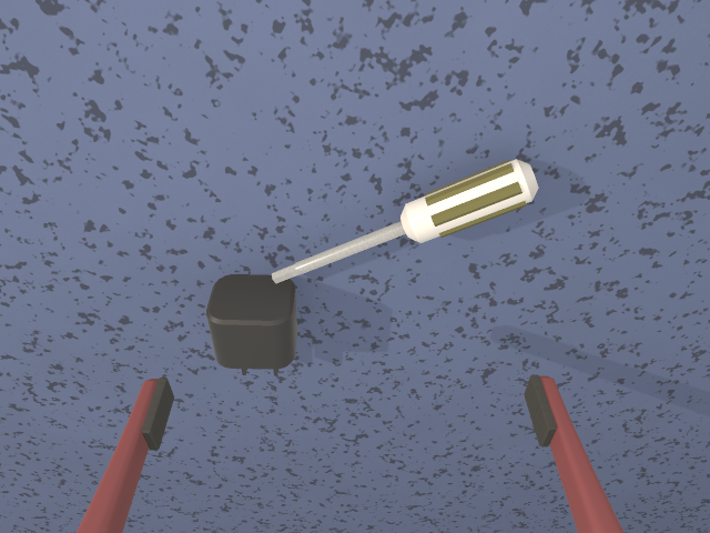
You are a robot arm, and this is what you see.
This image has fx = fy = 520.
What's the camera depth reading for the screwdriver at x=440, y=212? Answer in meters. Return JSON.
Answer:
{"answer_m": 0.162}
I need to know if pixel x=154, y=277 is closer than 0.1 metres to the camera. Return JSON.
Answer:
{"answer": false}
From the camera, how far is the charger at x=253, y=322? Answer in meters. Return JSON.
Answer:
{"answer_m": 0.178}
Please report the distance between the lens and pixel x=298, y=58. Answer in meters. Return JSON.
Answer:
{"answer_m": 0.144}
Which one's nearer, pixel x=611, y=68 or pixel x=353, y=272? Return JSON.
Answer:
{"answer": "pixel x=611, y=68"}
